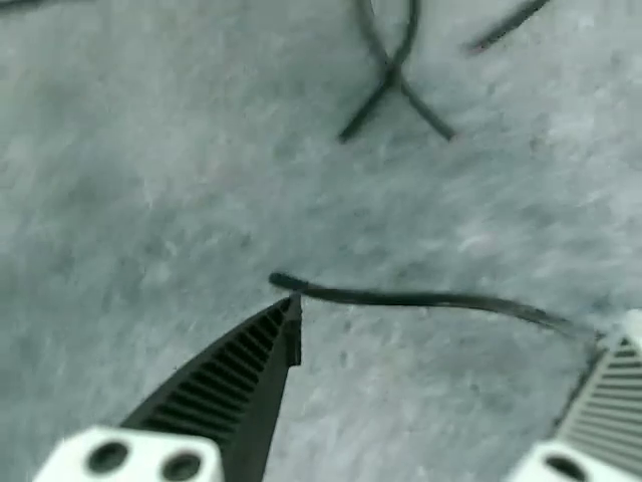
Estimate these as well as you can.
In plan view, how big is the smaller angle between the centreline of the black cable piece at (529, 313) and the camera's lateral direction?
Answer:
7 degrees
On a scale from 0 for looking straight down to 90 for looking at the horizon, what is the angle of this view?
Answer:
9 degrees
